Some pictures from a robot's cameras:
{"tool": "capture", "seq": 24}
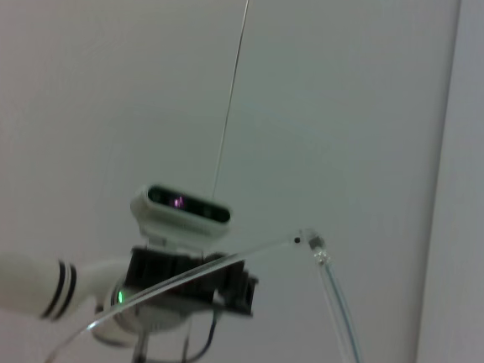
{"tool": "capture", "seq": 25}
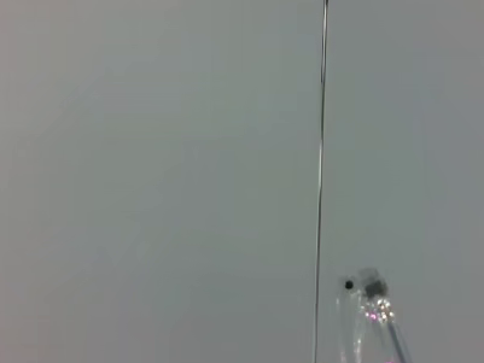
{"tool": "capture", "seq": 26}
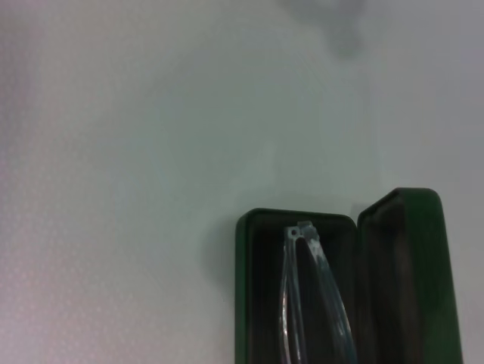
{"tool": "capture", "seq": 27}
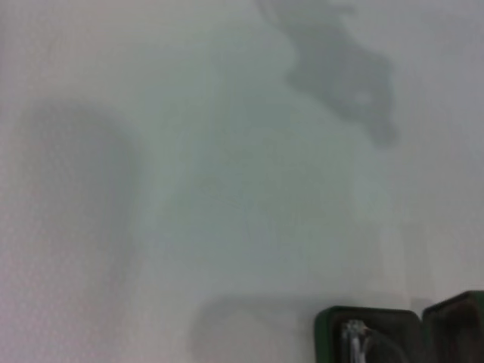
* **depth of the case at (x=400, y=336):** 26.0cm
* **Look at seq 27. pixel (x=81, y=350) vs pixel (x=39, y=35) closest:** pixel (x=81, y=350)
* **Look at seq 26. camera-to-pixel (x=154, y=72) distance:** 23.7cm
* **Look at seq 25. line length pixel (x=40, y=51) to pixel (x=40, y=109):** 7.2cm
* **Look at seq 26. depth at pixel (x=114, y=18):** 23.7cm
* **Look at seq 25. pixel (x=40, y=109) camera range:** 83.4cm
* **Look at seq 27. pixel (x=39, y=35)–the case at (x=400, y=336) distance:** 26.6cm
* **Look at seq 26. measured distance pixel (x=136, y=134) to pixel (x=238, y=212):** 6.4cm
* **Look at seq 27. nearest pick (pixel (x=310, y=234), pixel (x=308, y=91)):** pixel (x=310, y=234)
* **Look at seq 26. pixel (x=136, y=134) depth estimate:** 22.4cm
